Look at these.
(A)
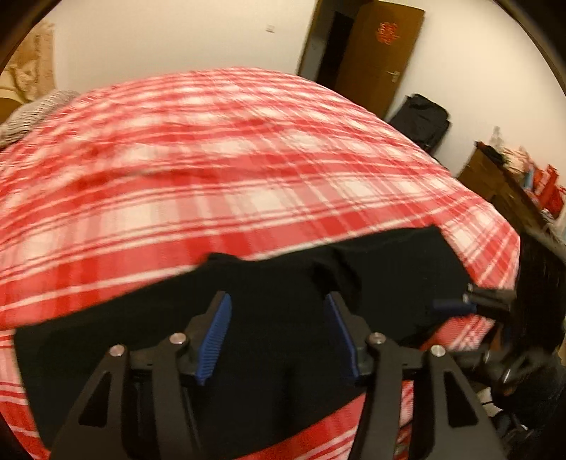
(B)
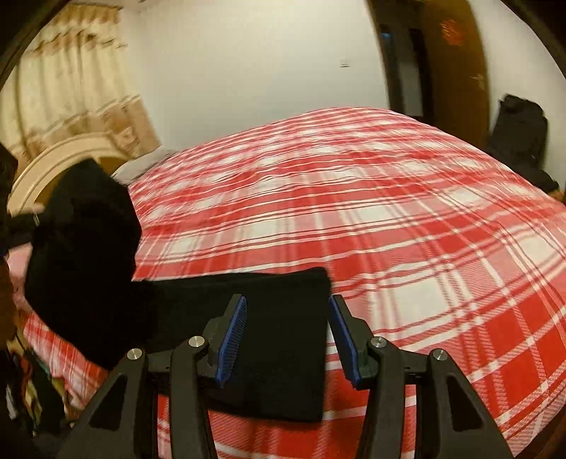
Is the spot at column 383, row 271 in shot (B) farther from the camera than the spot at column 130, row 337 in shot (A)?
yes
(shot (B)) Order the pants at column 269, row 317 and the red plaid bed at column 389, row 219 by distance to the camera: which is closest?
pants
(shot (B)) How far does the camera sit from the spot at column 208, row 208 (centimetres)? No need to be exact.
47
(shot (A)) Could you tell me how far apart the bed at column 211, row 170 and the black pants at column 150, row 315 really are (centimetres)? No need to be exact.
23
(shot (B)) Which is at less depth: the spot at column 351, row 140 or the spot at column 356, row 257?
spot at column 356, row 257
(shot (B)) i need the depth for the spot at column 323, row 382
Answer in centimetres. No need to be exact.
14
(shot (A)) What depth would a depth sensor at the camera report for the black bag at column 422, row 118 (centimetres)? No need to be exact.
158
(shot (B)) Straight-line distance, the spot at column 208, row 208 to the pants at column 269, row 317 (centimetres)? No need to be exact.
35
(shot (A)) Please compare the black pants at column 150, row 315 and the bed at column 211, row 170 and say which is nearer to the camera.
black pants
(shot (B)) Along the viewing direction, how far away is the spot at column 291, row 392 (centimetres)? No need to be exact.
14
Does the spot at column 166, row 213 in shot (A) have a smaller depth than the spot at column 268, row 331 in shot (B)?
no
